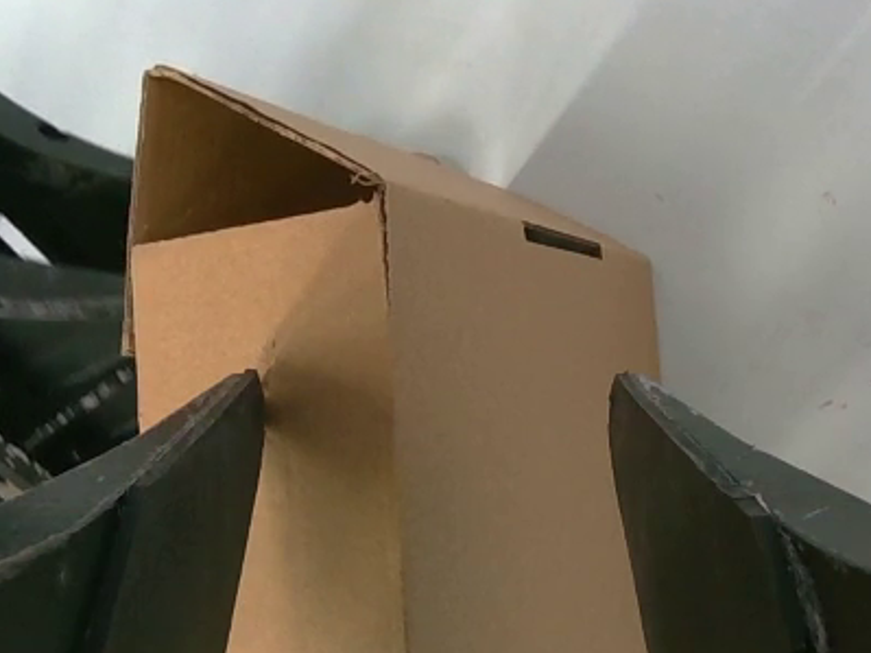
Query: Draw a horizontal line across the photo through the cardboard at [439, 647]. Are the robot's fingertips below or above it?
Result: Above.
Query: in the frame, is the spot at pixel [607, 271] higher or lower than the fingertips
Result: Higher.
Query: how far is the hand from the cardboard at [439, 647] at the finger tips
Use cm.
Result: 4.3 centimetres.
